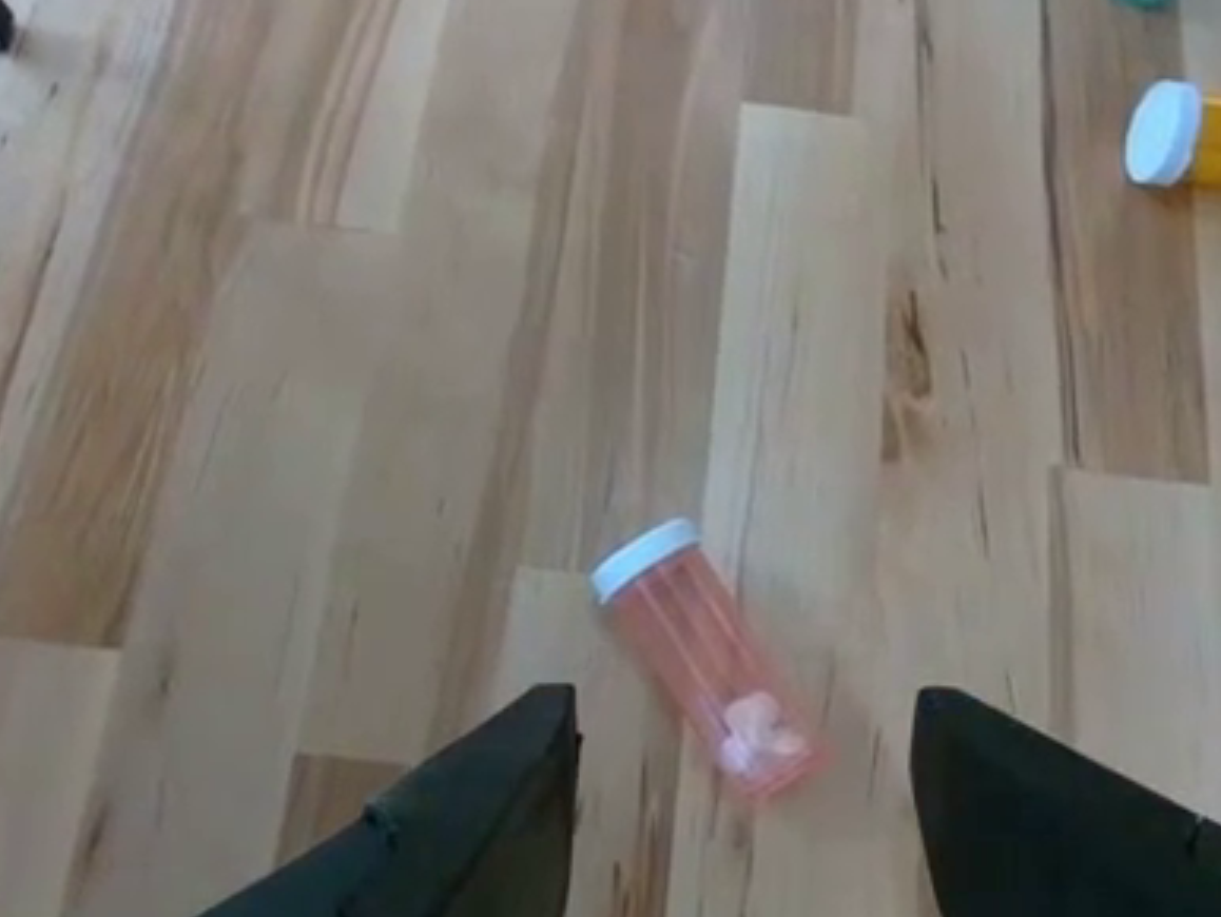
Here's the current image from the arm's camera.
How long is the pink-red medicine bottle, as best you can tell in inches?
About 2.5 in.

Let me know the depth of the pink-red medicine bottle. Measure in inches.
About 9.5 in.

Tell me how wide the pink-red medicine bottle is. Measure in inches.
About 0.9 in.

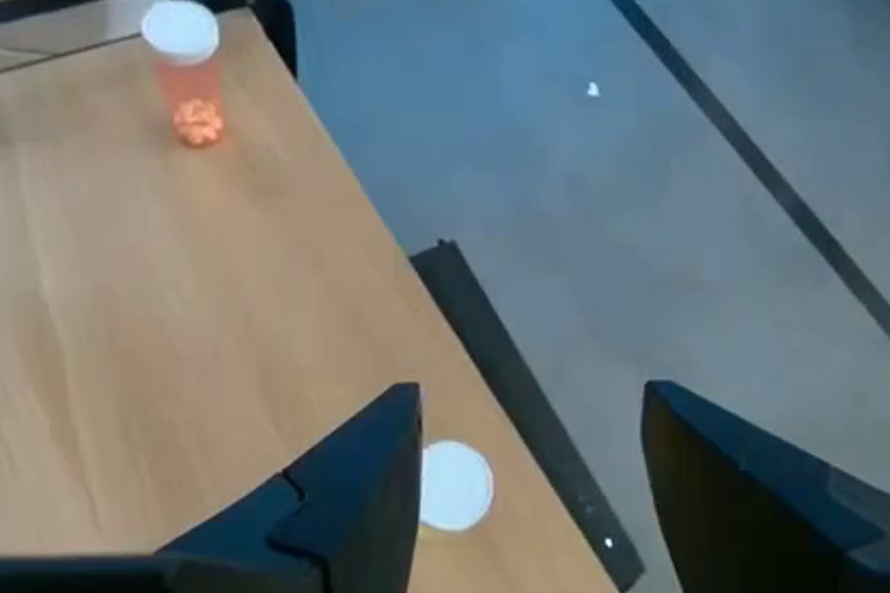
Let me know the depth of the cap near 177,20. Measure in inches.
About 10.2 in.

Tell me how wide the cap near 177,20 is. Measure in inches.
About 1.1 in.

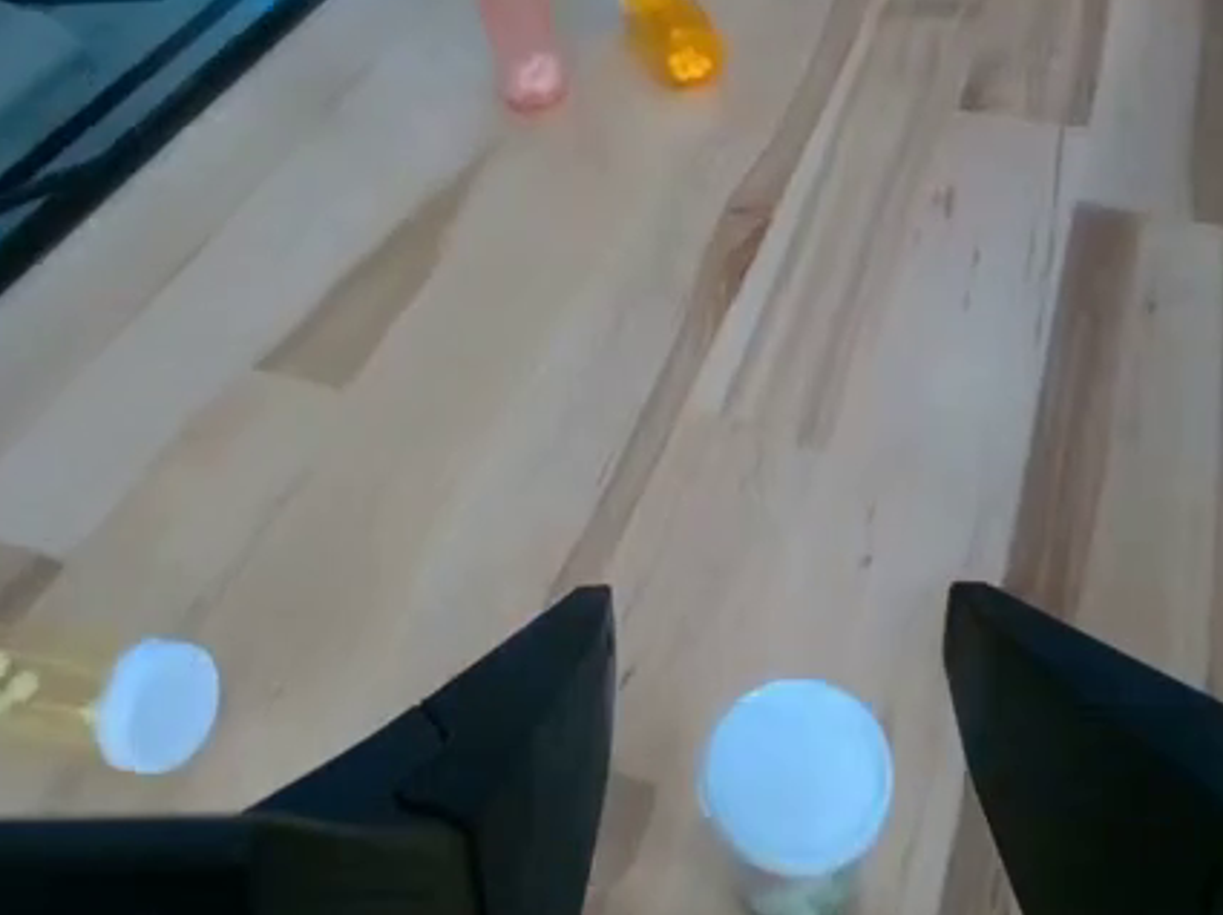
Let me know the depth of the cap near 798,752. Measure in inches.
About 5.2 in.

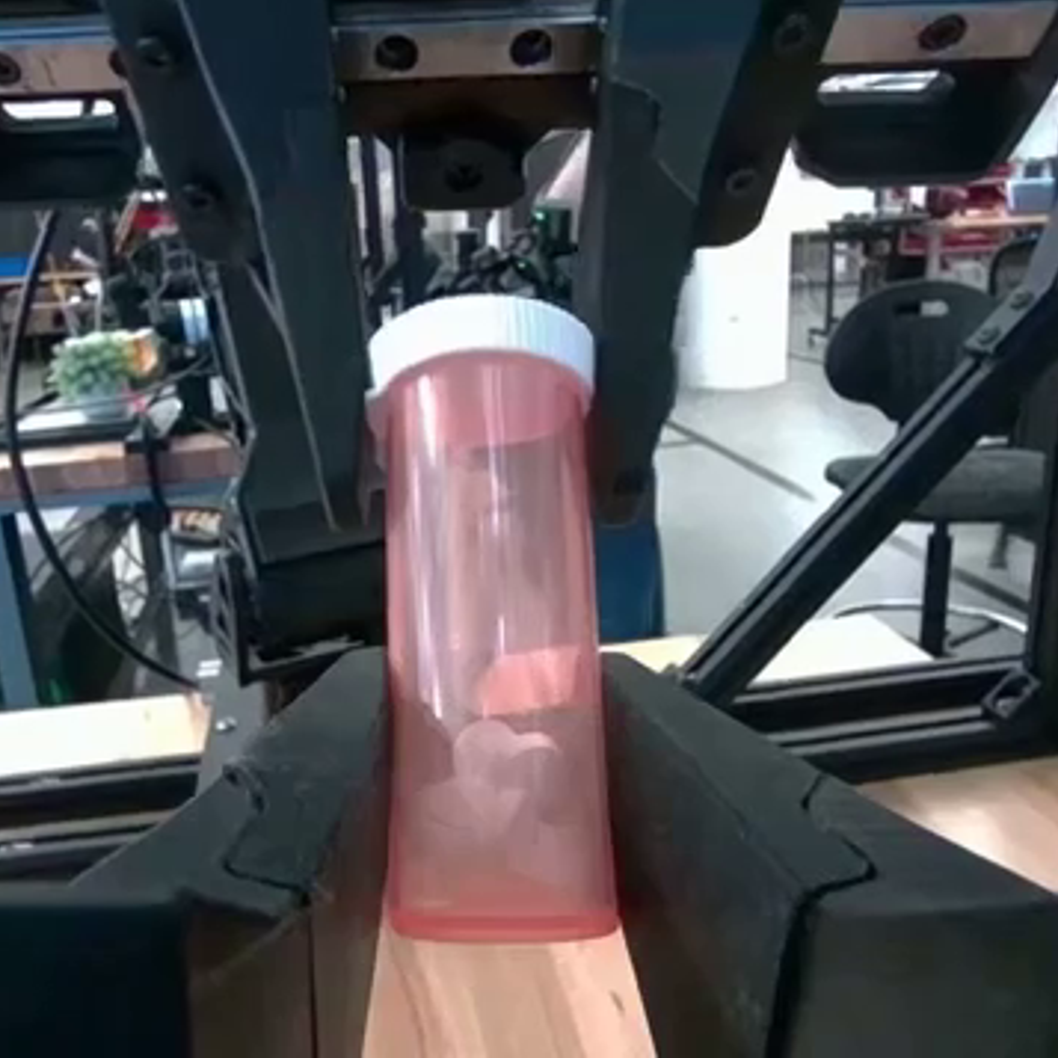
Let me know the depth of the pink bottle. Measure in inches.
About 3.5 in.

